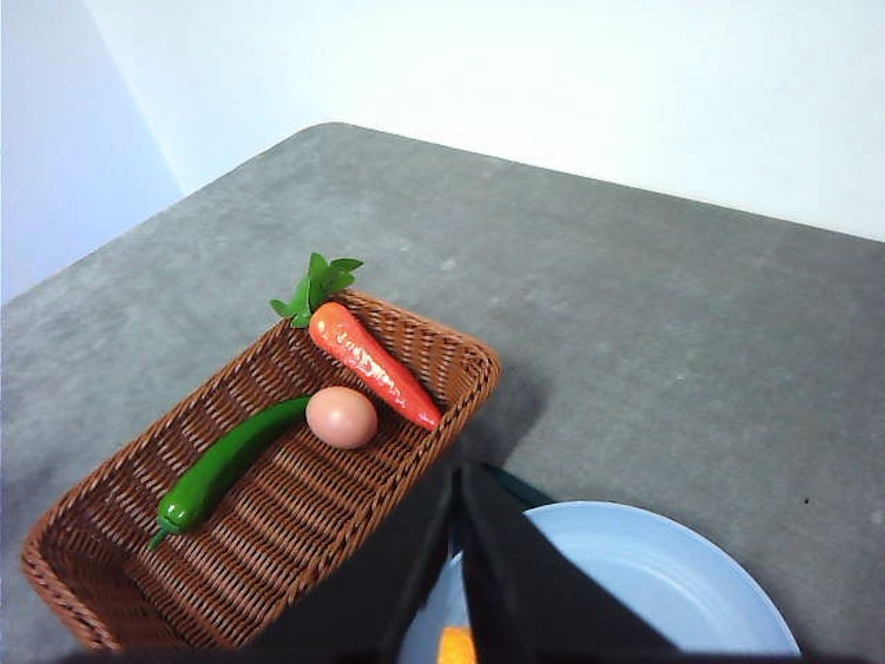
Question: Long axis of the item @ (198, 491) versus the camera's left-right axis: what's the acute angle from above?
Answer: approximately 57°

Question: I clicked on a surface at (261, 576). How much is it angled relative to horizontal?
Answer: approximately 2°

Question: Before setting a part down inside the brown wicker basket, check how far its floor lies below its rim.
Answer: approximately 5.3 cm

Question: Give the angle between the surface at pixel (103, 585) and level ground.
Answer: approximately 69°

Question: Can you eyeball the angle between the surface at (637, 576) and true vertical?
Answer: approximately 72°

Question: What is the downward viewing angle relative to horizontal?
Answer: approximately 41°

